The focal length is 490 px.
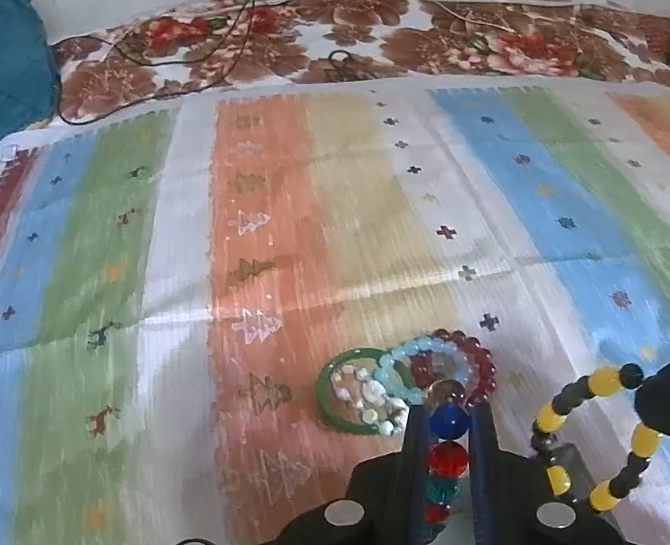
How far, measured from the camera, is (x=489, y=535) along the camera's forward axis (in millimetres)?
69

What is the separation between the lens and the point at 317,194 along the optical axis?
0.528m

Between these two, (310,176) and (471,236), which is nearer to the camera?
(471,236)

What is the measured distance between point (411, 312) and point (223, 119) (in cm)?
40.7

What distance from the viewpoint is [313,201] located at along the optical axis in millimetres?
521

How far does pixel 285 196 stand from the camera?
20.76 inches

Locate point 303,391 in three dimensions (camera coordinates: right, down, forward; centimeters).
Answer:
(-2.6, 8.9, 36.4)

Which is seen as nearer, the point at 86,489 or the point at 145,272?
the point at 86,489

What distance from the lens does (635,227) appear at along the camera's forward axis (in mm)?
485

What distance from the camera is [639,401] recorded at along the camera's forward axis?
13.9 cm

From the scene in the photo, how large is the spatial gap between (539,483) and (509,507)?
0.011m

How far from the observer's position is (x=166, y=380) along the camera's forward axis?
1.212 feet

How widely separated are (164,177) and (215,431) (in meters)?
0.337

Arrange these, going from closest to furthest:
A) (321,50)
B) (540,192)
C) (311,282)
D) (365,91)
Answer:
1. (311,282)
2. (540,192)
3. (365,91)
4. (321,50)

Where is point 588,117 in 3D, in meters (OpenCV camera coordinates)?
(0.388, -0.254, 0.674)

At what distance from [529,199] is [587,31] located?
0.618 metres

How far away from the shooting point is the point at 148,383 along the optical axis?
1.205ft

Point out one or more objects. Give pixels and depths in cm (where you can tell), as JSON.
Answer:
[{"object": "multicoloured bead bracelet", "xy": [449, 459]}, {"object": "bed", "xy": [600, 31], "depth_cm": 85.1}, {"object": "striped cloth", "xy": [120, 255], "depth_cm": 47.2}]
